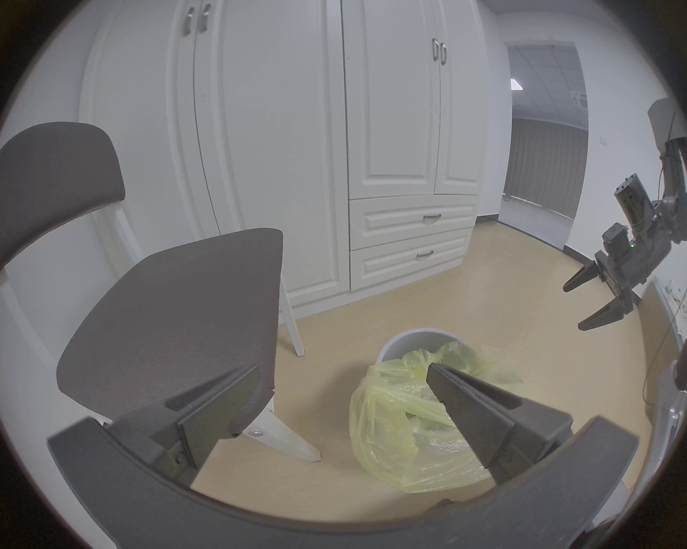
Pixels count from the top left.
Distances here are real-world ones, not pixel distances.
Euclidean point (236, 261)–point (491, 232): 2222 millimetres.
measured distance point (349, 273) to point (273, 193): 398 millimetres.
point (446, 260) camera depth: 955 millimetres.
